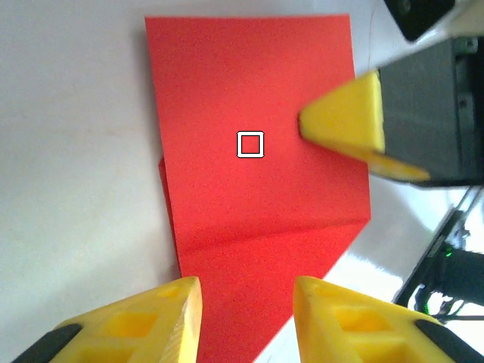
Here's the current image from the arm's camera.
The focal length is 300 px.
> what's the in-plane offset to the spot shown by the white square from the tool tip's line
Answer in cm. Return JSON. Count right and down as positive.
{"right_cm": 0.2, "down_cm": -2.6}
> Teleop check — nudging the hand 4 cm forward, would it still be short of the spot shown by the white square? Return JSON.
{"answer": true}
